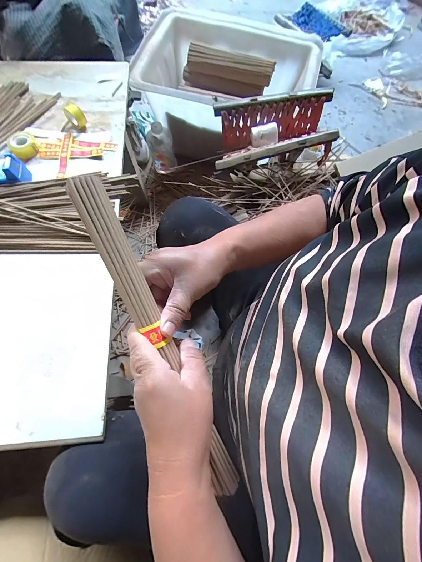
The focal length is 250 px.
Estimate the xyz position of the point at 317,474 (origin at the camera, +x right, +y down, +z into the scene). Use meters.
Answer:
(0.059, 0.107, 0.141)

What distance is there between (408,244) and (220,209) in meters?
0.329

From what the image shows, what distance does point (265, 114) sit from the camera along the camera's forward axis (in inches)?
26.51

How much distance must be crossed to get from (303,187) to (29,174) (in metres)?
0.674

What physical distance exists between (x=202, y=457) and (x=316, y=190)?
0.733 metres

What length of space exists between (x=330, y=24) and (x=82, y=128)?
1369mm

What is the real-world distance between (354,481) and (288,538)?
0.058 m

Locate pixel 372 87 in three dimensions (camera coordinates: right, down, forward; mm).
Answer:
(778, -933, 1217)

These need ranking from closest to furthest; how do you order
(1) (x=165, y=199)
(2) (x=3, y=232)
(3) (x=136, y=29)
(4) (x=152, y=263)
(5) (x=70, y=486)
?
1. (4) (x=152, y=263)
2. (5) (x=70, y=486)
3. (2) (x=3, y=232)
4. (1) (x=165, y=199)
5. (3) (x=136, y=29)

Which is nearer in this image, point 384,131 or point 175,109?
point 175,109

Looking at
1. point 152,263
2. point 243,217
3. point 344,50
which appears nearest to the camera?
point 152,263

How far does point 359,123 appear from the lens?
1.153m

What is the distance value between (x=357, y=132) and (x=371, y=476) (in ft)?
4.585

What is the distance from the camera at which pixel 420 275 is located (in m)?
0.153

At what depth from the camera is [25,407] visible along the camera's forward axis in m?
0.343

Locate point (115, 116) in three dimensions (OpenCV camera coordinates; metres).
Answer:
(-0.205, -0.354, 0.539)

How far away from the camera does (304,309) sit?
0.207 metres

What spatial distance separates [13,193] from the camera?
1.422ft

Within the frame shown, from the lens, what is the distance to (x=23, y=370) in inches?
14.08

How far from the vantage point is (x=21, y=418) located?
338mm

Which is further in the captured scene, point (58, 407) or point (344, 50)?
point (344, 50)

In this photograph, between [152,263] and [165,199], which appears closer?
[152,263]

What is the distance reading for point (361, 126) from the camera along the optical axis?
3.798 feet
